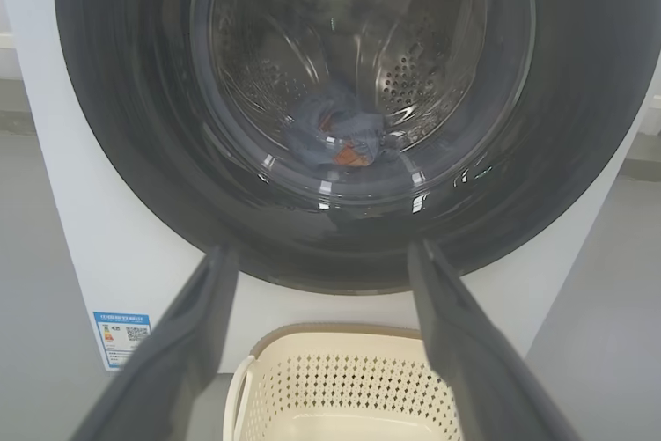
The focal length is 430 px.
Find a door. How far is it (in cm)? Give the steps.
Location: (591, 90)
Opposite edges: (71, 82), (649, 82)
Size in pixels = 649 - 71 = 578 px
True size ~ 48.3 cm
Depth = focal length * true size / size in pixels = 430 * 48.3 / 578 = 35.9 cm
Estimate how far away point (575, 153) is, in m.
0.39
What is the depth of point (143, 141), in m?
0.38
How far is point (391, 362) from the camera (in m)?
0.57
